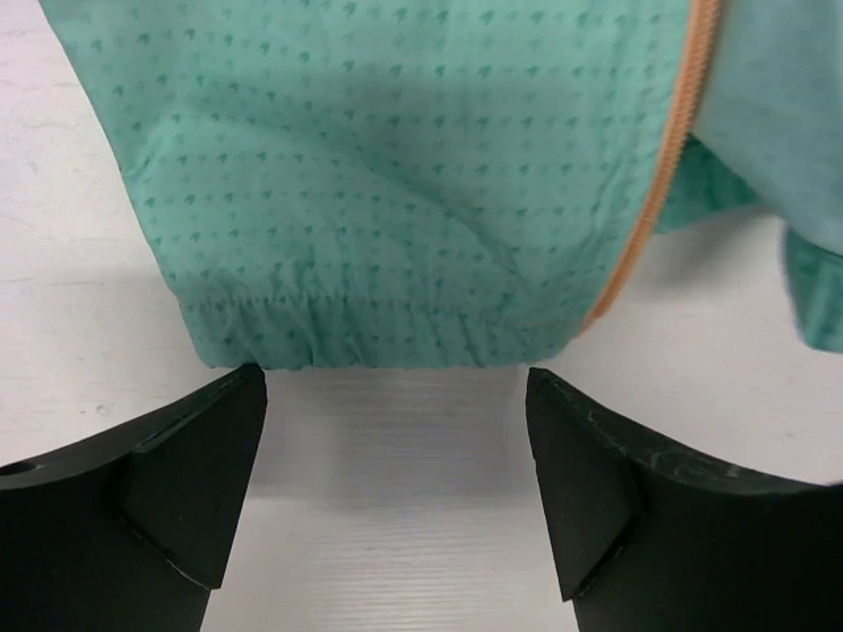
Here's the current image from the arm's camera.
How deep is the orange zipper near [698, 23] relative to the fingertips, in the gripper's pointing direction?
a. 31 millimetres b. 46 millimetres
a. 31 millimetres
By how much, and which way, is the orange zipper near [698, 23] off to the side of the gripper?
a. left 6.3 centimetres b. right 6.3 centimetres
b. right 6.3 centimetres
